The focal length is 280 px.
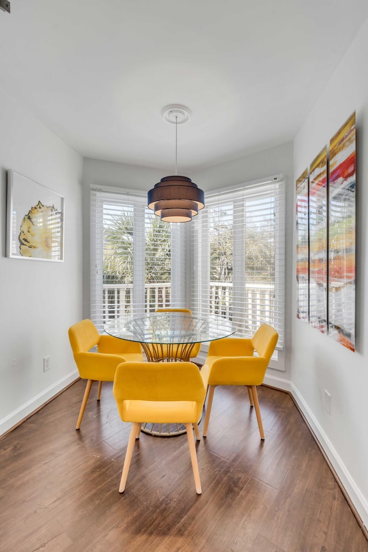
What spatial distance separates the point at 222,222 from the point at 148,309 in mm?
1491

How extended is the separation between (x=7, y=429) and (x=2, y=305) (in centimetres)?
97

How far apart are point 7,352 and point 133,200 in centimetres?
226

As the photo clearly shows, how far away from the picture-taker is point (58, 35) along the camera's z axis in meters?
1.65

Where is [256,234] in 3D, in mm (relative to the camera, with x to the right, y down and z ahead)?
(837, -480, 3264)

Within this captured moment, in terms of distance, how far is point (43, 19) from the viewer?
1.54 metres

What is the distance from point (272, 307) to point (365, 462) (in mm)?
1799

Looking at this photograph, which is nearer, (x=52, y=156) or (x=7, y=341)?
(x=7, y=341)

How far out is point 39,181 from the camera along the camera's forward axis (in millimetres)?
2670

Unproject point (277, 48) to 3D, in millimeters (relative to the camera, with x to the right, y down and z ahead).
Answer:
(572, -1392, 1735)

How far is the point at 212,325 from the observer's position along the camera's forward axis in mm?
2508

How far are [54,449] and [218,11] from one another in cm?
289

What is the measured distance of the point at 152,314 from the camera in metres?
3.03

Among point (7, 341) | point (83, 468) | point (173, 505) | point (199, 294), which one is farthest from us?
point (199, 294)

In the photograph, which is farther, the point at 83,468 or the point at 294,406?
the point at 294,406

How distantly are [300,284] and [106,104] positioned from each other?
7.53ft

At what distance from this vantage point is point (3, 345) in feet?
7.29

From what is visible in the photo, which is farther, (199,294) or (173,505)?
(199,294)

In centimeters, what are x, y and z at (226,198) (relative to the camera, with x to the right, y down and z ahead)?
(53, -97, 353)

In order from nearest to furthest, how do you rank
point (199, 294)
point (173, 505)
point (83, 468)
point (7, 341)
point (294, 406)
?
1. point (173, 505)
2. point (83, 468)
3. point (7, 341)
4. point (294, 406)
5. point (199, 294)

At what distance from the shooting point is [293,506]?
1.54 m

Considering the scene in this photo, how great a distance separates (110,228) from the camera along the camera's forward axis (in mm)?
3531

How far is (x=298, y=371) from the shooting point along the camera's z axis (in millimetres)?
2775
